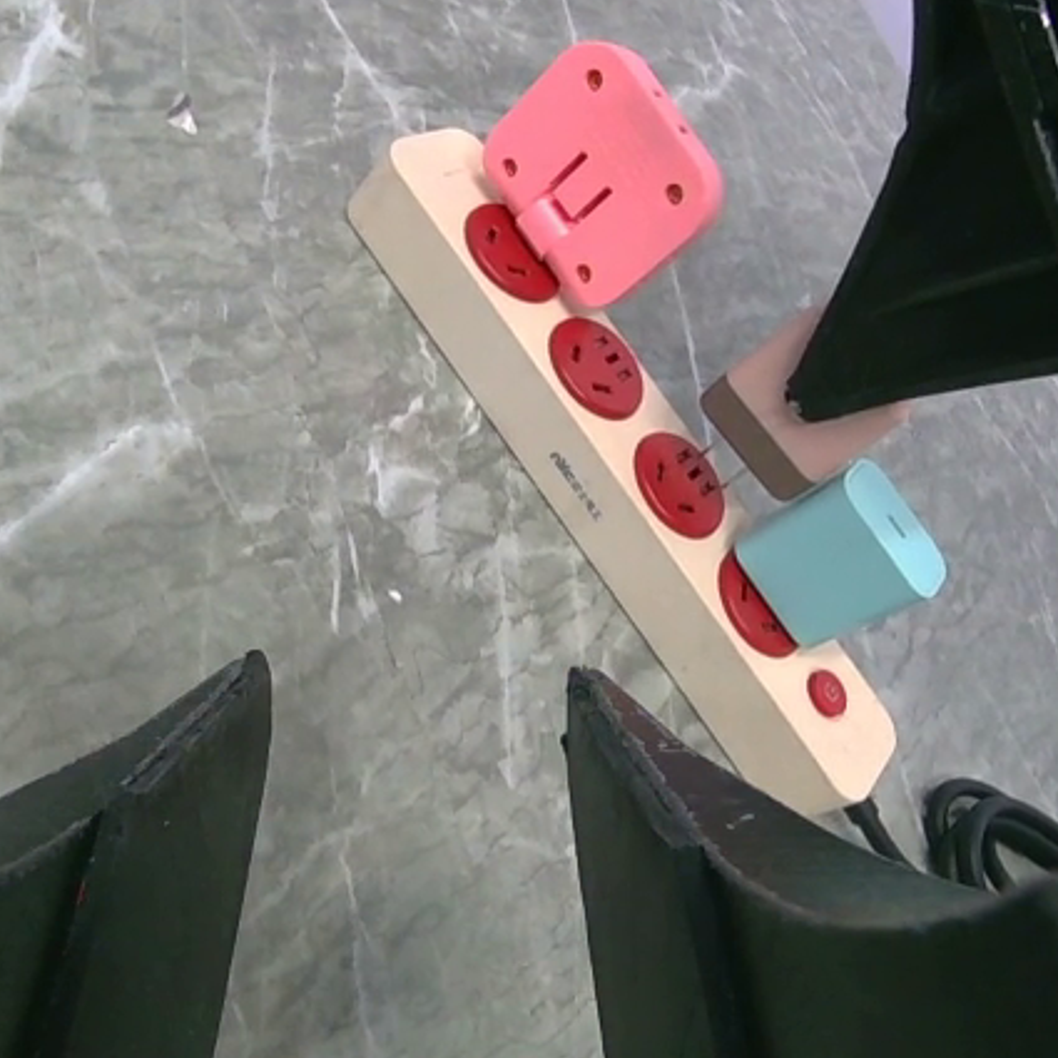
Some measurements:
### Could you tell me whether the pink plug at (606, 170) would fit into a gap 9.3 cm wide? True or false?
True

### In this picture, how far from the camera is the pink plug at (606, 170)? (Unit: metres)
~0.283 m

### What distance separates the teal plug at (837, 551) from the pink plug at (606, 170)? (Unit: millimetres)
~129 mm

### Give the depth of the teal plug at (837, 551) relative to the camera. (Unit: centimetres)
~27.6 cm

